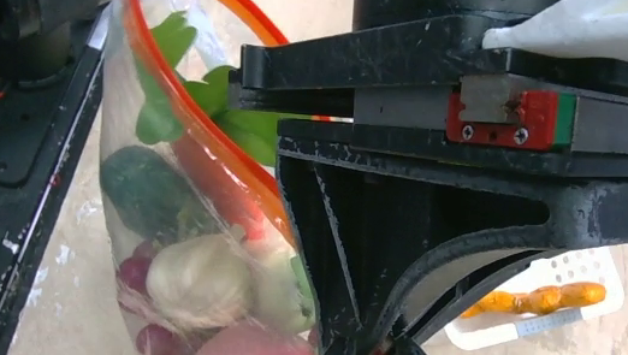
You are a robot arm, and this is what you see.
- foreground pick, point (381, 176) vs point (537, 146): Point (537, 146)
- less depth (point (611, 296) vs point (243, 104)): Point (243, 104)
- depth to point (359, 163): 11.2 centimetres
